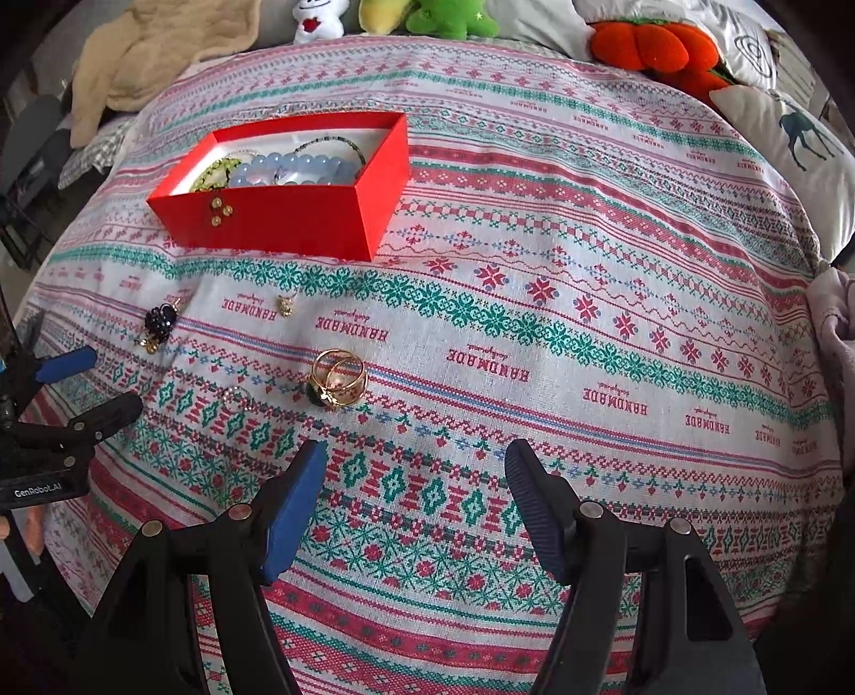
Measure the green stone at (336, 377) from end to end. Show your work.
Real size ≈ 3.0 cm
Edge pixels: (330, 407), (343, 349)
Apparent size = √((343 - 330)² + (407 - 349)²) = 59 px
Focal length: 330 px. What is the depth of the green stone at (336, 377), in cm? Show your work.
Distance from the camera = focal length · real size / apparent size = 330 · 3.0 / 59 = 16.8 cm
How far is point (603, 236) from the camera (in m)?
0.18
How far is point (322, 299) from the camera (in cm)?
17.6
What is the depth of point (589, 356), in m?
0.16
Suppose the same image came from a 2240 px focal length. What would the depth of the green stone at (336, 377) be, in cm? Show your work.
Distance from the camera = focal length · real size / apparent size = 2240 · 3.0 / 59 = 113.9 cm
